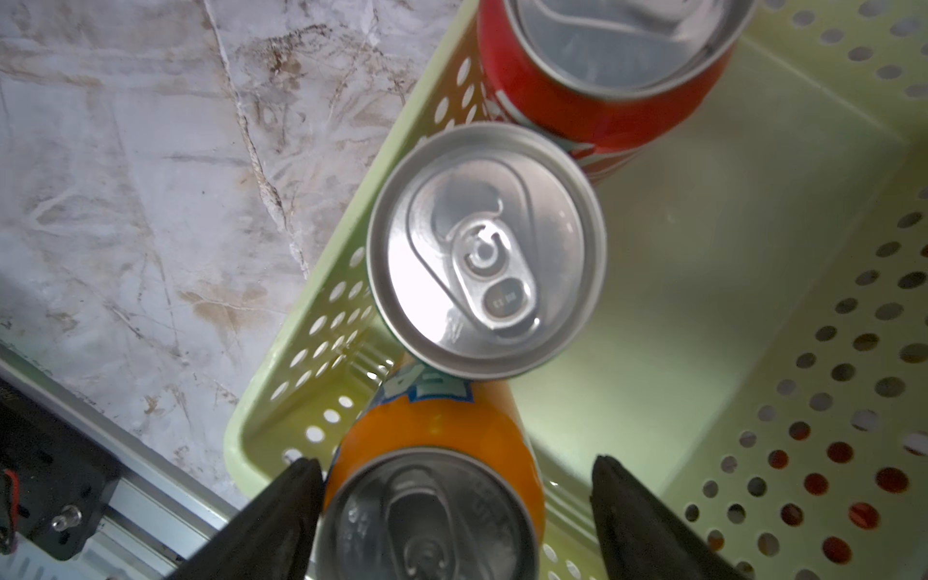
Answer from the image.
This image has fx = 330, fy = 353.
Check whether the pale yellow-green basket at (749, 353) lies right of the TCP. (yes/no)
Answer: yes
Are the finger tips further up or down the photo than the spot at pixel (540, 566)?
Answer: up
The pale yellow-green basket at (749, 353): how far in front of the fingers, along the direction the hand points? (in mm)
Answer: about 83 mm
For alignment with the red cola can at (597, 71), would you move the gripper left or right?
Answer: right
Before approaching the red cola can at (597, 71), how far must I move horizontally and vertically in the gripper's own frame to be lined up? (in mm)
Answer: right 30 mm; up 96 mm
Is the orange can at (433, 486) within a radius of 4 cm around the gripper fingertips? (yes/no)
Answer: yes
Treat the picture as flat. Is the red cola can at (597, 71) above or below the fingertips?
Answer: above
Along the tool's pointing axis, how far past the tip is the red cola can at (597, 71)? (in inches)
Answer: about 0.9 in
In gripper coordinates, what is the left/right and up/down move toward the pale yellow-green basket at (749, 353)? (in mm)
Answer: right 159 mm; down 21 mm
